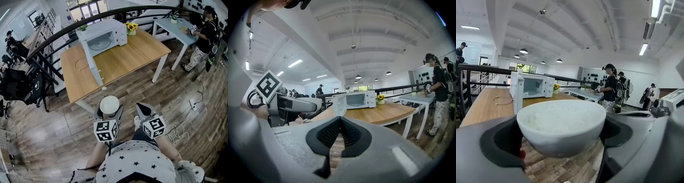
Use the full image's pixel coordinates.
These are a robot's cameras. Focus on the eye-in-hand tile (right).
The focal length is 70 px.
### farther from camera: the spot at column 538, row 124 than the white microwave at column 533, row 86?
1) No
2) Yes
1

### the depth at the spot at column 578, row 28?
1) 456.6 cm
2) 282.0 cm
2

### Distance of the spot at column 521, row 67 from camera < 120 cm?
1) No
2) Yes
2

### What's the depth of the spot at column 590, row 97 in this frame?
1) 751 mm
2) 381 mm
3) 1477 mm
3

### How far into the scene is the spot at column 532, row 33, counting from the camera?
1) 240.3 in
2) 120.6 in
2

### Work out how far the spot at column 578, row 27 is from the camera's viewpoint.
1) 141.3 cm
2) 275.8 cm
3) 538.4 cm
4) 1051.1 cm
2

